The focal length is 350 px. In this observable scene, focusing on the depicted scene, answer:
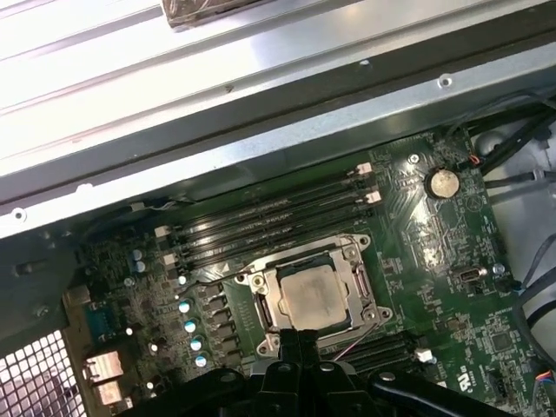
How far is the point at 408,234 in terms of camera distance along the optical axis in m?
0.250

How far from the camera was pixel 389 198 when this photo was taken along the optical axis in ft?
0.822

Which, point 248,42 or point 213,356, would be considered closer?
point 213,356

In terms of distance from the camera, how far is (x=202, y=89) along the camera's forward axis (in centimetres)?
28.2

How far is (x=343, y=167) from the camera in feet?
0.820

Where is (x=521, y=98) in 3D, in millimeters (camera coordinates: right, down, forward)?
(174, -81, 242)

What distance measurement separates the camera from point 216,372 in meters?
0.111

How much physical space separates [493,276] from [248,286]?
0.586 ft

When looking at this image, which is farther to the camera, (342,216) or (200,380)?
(342,216)

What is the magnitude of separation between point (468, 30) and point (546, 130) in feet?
0.697

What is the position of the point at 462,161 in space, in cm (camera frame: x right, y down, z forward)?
(13.6, -3.7, 24.9)

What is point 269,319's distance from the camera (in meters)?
0.249

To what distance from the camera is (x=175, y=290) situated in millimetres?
257

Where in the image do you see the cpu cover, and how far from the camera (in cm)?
[271,291], 24.7 cm

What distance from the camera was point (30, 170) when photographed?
0.347ft

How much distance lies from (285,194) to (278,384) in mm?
162

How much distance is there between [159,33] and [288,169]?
0.163 metres

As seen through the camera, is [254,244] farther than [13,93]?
No
